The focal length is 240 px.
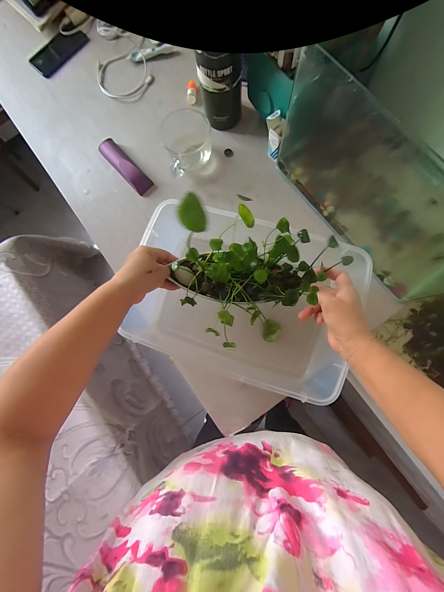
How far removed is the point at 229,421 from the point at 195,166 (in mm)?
559

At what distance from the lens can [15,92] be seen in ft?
2.08

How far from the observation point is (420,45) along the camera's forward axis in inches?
15.57

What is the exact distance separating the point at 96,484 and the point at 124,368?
416 mm

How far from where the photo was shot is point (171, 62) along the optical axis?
0.60 m

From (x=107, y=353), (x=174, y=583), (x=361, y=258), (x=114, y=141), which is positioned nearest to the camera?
(x=174, y=583)

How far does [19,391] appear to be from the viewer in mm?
233

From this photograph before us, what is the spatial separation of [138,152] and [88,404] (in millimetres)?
759

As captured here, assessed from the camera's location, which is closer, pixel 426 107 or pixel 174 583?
pixel 174 583

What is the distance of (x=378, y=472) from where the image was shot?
0.85m

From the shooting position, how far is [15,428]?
0.721 ft

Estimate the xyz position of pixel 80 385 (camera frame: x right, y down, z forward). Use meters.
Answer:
(-0.166, 0.105, 0.279)

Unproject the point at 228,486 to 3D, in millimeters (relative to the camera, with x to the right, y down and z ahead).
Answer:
(7, 184, 231)

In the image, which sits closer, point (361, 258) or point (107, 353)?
point (361, 258)

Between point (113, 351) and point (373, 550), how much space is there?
3.696 feet

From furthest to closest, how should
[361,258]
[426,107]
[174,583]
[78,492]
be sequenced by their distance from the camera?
[78,492]
[426,107]
[361,258]
[174,583]

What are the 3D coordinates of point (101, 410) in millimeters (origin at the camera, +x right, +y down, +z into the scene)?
(-394, 376, 781)

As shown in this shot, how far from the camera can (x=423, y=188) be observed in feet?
1.58

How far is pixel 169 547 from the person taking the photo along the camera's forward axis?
0.18 meters

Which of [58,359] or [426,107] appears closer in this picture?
[58,359]

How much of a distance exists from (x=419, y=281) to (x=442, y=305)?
0.875 feet

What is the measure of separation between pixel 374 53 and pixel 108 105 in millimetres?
578

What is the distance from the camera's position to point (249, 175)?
550mm
